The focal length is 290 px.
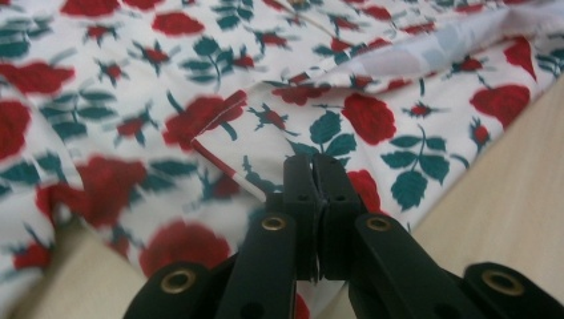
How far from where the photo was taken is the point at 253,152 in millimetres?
115

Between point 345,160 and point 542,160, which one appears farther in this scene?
point 542,160

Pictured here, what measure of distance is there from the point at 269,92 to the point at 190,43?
0.061 m

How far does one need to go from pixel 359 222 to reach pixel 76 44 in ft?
0.589

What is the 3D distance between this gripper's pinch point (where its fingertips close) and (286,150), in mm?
15

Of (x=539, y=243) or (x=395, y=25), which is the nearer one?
(x=539, y=243)

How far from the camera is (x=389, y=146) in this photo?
13.9cm

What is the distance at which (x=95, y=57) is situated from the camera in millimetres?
157

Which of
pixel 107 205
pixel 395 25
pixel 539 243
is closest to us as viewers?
pixel 107 205

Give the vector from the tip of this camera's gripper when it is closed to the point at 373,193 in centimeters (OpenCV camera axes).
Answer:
(2.6, 0.6, -0.1)

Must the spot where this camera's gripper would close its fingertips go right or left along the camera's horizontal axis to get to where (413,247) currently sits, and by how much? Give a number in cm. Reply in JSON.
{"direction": "right", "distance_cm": 1.8}

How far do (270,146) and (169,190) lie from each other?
44mm

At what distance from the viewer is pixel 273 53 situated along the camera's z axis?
174mm

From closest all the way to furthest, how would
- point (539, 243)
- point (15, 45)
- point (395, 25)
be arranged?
point (539, 243) < point (15, 45) < point (395, 25)

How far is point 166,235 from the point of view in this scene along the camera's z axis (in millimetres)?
108

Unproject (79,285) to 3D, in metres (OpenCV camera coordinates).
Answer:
(-0.073, 0.045, 0.103)

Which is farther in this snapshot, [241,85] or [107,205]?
[241,85]

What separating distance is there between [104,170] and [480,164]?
17.7 cm

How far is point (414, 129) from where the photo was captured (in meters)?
0.154

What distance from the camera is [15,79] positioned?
0.141 meters

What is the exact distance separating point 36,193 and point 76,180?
0.013 metres

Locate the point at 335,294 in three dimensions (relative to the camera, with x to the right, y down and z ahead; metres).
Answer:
(0.017, 0.043, 0.091)

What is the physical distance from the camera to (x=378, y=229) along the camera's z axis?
69 millimetres

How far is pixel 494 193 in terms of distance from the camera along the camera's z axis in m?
0.141

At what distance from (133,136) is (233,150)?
5.5 centimetres

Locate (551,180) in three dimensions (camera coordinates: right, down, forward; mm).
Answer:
(139, 10, 148)

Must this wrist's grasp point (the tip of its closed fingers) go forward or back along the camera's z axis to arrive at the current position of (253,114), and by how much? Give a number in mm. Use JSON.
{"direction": "forward", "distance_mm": 23}
